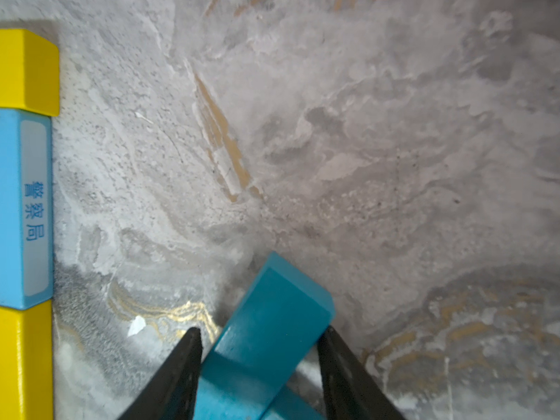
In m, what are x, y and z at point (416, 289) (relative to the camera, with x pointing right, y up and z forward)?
(0.051, -0.028, 0.094)

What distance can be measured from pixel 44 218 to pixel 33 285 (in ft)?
0.098

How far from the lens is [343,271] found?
9.6 cm

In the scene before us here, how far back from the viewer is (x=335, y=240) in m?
0.095

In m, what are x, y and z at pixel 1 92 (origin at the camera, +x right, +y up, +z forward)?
(-0.120, 0.047, 0.091)

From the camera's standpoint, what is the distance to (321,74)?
90 mm

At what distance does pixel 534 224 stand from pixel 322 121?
0.079 metres

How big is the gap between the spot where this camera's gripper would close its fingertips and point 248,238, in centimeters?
3.9

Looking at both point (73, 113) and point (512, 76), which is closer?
point (512, 76)

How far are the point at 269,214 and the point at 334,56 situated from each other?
0.061 metres

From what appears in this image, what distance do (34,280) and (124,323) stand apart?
4.6 centimetres

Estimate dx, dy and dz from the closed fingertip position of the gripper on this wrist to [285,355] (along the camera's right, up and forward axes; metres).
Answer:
(0.009, 0.001, -0.010)

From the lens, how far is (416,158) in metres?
0.089

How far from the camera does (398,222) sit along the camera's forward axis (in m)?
0.092

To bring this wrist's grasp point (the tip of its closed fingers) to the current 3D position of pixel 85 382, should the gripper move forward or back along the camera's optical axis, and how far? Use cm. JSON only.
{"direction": "forward", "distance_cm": 2.3}

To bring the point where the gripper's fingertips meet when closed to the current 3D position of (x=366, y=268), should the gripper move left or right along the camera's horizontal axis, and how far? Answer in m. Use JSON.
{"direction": "right", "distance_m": 0.040}

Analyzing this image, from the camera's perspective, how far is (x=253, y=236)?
0.326 feet

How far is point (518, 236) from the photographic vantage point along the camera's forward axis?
88 millimetres

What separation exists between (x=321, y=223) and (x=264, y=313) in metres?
0.039

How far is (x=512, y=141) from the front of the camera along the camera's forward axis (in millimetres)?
85

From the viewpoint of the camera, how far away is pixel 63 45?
0.101 meters

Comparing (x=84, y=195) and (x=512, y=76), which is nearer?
(x=512, y=76)

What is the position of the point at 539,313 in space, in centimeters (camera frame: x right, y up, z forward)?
(9.0, -3.4, 8.9)

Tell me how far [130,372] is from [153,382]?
70mm
